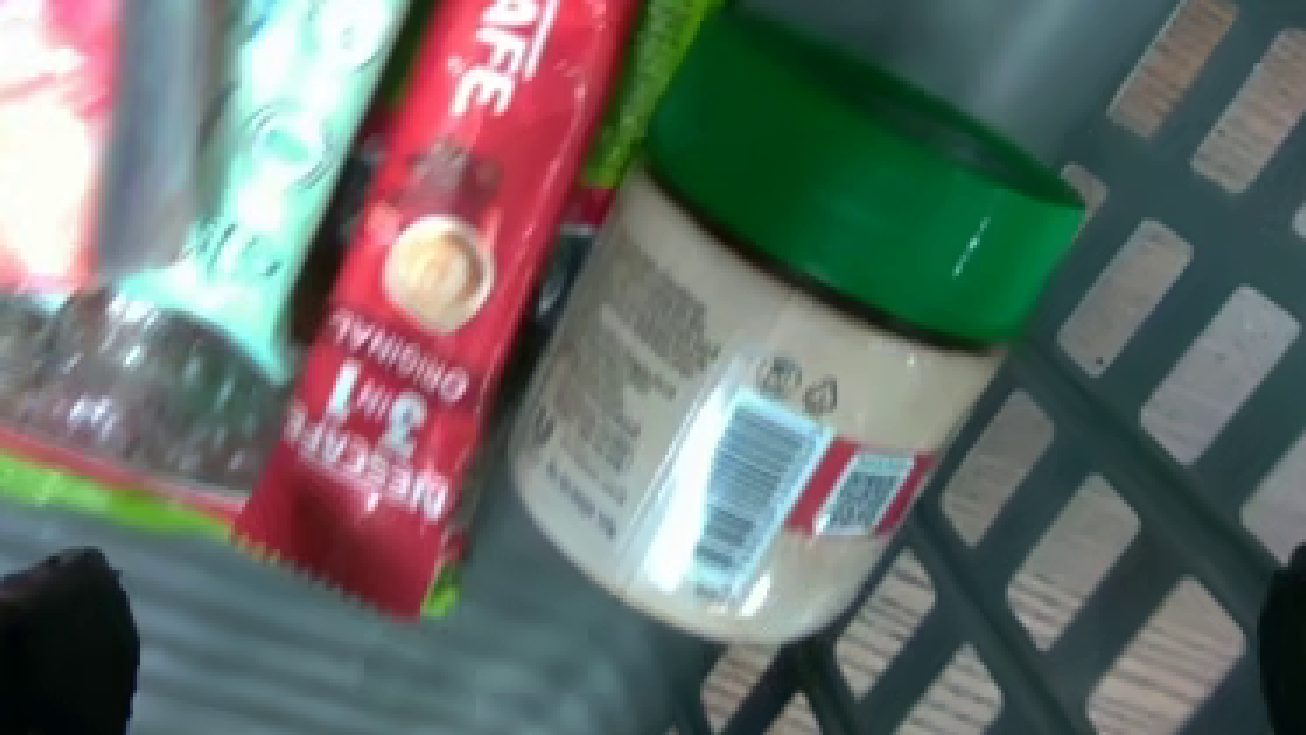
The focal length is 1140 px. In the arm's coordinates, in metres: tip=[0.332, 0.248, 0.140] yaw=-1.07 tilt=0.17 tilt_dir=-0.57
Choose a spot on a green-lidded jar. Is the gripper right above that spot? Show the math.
Green-lidded jar: at (835, 239)
Spot straight below the gripper: (617, 224)
Error right in the picture: about 0.028 m
Error up in the picture: about 0.005 m
Picture right, in the arm's axes = (cos(yaw), sin(yaw)) = (cos(-1.07), sin(-1.07)) = (0.480, -0.877)
Picture up, in the arm's axes = (-sin(yaw), cos(yaw)) = (0.877, 0.480)
Move = error right * picture right + error up * picture up = 0.028 * (0.480, -0.877) + 0.005 * (0.877, 0.480) = (0.018, -0.022) m
New position = tip + move = (0.332, 0.248) + (0.018, -0.022) = (0.350, 0.226) m
Distance to move = sqrt(0.018^2 + (-0.022)^2) = 0.028 m
Lined up (within 0.02 m)? 0.028 >= 0.02, so no
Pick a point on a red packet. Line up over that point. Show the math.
Red packet: at (355, 505)
Spot straight below the gripper: (617, 224)
Error right in the picture: about -0.043 m
Error up in the picture: about -0.044 m
Picture right, in the arm's axes = (cos(yaw), sin(yaw)) = (cos(-1.07), sin(-1.07)) = (0.480, -0.877)
Picture up, in the arm's axes = (-sin(yaw), cos(yaw)) = (0.877, 0.480)
Move = error right * picture right + error up * picture up = -0.043 * (0.480, -0.877) + (-0.044) * (0.877, 0.480) = (-0.059, 0.017) m
New position = tip + move = (0.332, 0.248) + (-0.059, 0.017) = (0.273, 0.265) m
Distance to move = sqrt((-0.059)^2 + 0.017^2) = 0.061 m
Lined up before the move (within 0.02 m)? 0.061 >= 0.02, so no
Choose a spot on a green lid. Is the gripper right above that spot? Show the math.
Green lid: at (814, 152)
Spot straight below the gripper: (617, 224)
Error right in the picture: about 0.026 m
Error up in the picture: about 0.016 m
Picture right, in the arm's axes = (cos(yaw), sin(yaw)) = (cos(-1.07), sin(-1.07)) = (0.480, -0.877)
Picture up, in the arm's axes = (-sin(yaw), cos(yaw)) = (0.877, 0.480)
Move = error right * picture right + error up * picture up = 0.026 * (0.480, -0.877) + 0.016 * (0.877, 0.480) = (0.027, -0.015) m
New position = tip + move = (0.332, 0.248) + (0.027, -0.015) = (0.359, 0.233) m
Distance to move = sqrt(0.027^2 + (-0.015)^2) = 0.031 m
Lined up (within 0.02 m)? 0.031 >= 0.02, so no
